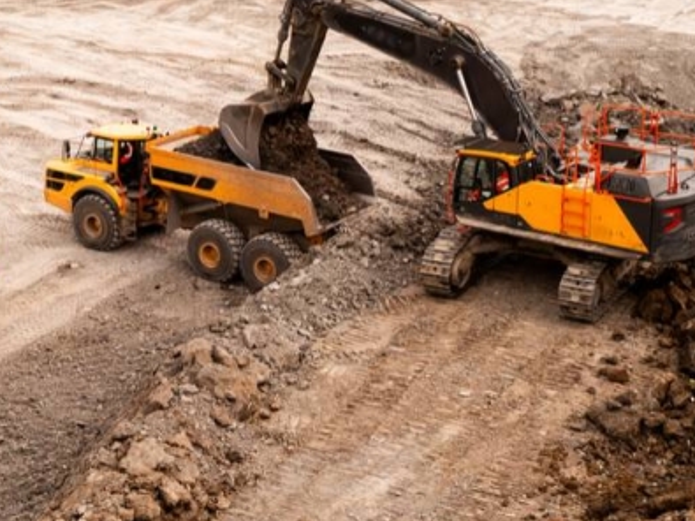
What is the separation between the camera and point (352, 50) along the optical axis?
26.2m

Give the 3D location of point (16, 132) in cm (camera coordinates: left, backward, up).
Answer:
(562, -2149, 215)

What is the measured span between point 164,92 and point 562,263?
34.1 feet

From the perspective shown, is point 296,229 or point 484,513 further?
point 296,229

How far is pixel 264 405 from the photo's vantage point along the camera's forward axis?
12671 millimetres

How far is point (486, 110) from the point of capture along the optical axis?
15432 millimetres

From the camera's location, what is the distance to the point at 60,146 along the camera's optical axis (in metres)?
21.0

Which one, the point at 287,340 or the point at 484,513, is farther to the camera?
the point at 287,340

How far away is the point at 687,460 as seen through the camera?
12091 millimetres

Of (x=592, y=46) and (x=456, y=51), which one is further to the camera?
(x=592, y=46)

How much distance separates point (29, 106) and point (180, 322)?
883cm

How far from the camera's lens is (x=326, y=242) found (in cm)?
1620

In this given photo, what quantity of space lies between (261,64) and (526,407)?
1381 centimetres

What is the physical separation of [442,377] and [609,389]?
1609 mm

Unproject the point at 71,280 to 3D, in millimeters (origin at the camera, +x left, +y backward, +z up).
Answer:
(3560, -16518, -275)

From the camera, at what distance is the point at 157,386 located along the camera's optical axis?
12631 mm

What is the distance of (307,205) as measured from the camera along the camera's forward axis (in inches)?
627

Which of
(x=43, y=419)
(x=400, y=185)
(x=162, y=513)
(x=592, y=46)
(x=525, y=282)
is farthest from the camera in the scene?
(x=592, y=46)

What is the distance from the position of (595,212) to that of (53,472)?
6335 mm

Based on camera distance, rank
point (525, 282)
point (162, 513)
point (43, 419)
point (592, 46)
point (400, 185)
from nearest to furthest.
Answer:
point (162, 513) → point (43, 419) → point (525, 282) → point (400, 185) → point (592, 46)

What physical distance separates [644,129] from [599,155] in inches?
75.6

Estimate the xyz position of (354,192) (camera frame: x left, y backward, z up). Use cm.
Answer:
(-9, -1777, 93)

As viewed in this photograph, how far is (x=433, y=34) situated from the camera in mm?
15367
